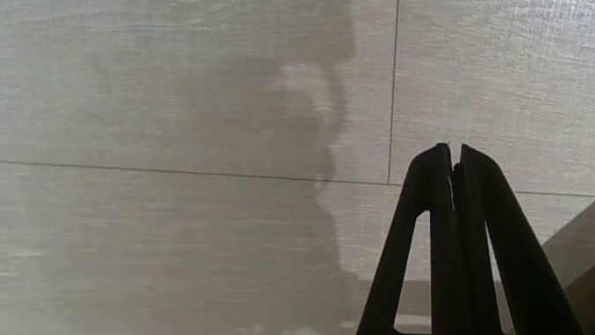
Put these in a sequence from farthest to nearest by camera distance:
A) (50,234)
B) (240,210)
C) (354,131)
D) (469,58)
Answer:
1. (50,234)
2. (240,210)
3. (354,131)
4. (469,58)

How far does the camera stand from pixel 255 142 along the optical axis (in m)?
0.462

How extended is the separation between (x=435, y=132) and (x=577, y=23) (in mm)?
129

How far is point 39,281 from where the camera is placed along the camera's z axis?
0.553m

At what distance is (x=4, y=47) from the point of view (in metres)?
0.473

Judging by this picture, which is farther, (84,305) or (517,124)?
(84,305)

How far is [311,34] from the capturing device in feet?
1.384

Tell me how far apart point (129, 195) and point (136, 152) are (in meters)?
0.040

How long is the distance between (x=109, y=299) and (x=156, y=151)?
0.159 m

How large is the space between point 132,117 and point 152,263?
133mm

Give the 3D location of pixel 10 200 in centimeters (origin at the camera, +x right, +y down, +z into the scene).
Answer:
(-23.5, 2.8, 52.6)

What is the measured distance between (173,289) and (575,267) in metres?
0.353

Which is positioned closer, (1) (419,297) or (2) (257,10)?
(2) (257,10)

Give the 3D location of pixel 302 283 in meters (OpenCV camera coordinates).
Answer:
(0.006, 0.101, 0.503)

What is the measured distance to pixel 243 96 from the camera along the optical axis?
44.9 cm

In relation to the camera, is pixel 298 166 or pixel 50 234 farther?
pixel 50 234

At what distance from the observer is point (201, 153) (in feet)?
1.556

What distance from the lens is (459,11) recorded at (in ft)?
1.293

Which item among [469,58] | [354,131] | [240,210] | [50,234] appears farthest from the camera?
[50,234]

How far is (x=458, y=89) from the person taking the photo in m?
0.414

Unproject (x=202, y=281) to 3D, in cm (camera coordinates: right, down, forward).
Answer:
(-8.0, 10.0, 52.1)

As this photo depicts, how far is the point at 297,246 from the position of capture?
49.0 centimetres
